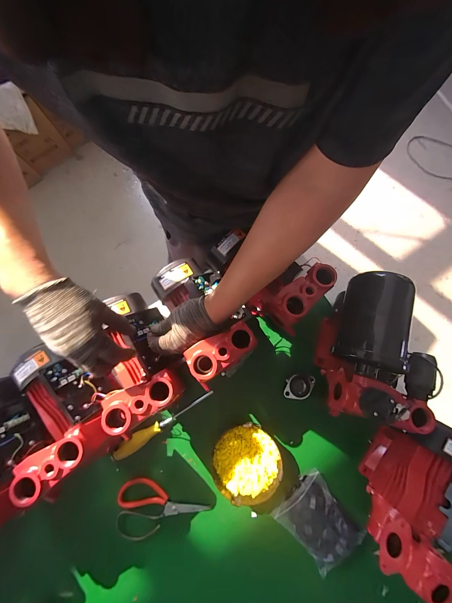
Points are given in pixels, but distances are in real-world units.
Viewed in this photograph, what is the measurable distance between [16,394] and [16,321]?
1.20 metres

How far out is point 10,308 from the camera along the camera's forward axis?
4.559 feet

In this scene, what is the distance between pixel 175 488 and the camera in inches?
19.73

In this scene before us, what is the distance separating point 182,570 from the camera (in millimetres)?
452

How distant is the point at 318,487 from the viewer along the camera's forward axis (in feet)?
1.57

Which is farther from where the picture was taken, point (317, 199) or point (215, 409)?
point (215, 409)

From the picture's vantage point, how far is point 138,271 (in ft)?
4.54

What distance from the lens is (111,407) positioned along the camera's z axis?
1.167ft

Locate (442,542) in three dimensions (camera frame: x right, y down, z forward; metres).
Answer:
(0.335, 0.374, 0.360)

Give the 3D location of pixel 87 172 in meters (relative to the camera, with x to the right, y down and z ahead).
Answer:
(-0.867, -0.809, 1.456)

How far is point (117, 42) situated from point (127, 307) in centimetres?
38.3

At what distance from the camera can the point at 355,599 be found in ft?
1.47

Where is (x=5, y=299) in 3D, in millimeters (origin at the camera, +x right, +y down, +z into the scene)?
(-1337, -10, 1408)

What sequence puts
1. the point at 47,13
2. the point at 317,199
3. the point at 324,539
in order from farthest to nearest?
the point at 324,539, the point at 317,199, the point at 47,13

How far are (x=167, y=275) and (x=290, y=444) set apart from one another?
1.501ft

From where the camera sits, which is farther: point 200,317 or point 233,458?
point 233,458

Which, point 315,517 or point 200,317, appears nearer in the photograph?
point 200,317

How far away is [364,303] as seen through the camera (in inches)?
15.55

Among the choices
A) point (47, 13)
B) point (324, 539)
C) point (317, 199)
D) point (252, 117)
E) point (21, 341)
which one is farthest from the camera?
point (21, 341)

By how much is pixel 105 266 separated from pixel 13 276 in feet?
3.88

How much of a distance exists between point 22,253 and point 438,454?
0.70 metres

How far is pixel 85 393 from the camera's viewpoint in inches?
17.67

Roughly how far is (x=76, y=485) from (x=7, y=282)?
0.46 m
